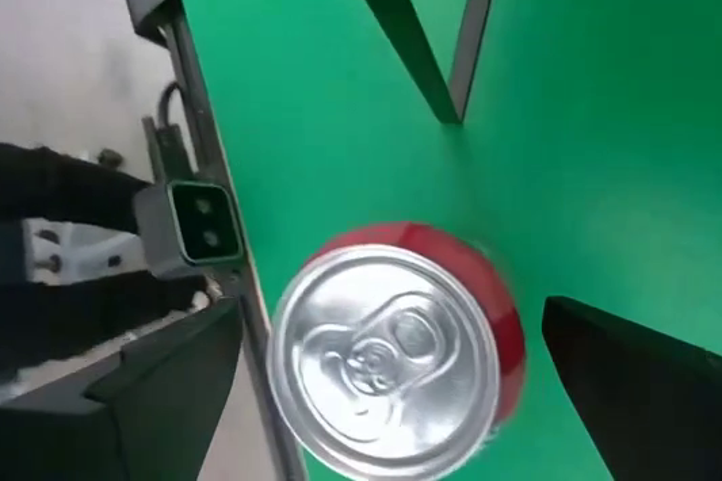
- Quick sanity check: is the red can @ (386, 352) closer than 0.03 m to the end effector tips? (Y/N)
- Y
